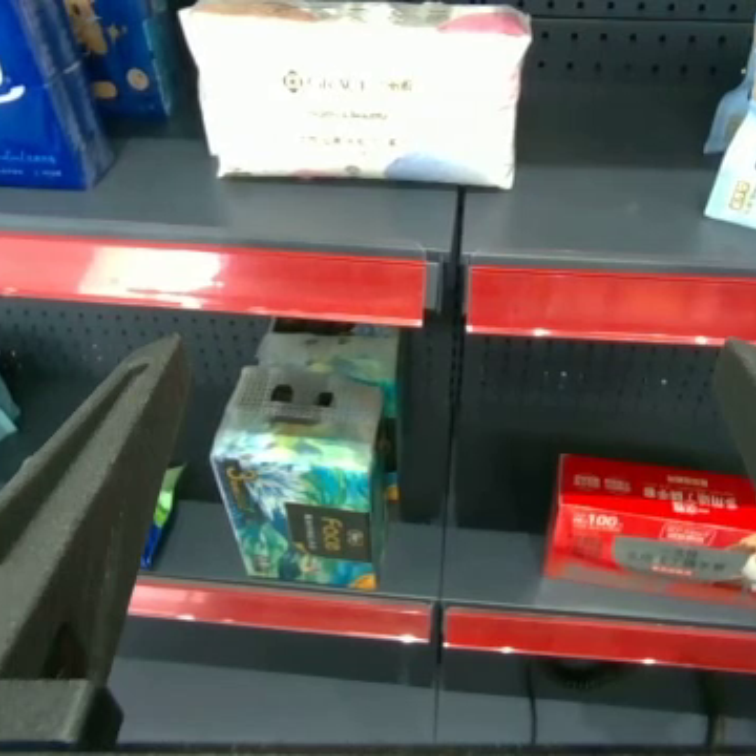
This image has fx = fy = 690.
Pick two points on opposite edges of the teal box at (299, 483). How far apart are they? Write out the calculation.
Physical size ≈ 20.3 cm
Edge pixels: (299, 370), (299, 580)
Size in the image = 580 − 370 = 210 px
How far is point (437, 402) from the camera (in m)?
0.777
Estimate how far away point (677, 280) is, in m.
0.397
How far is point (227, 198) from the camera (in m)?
0.446
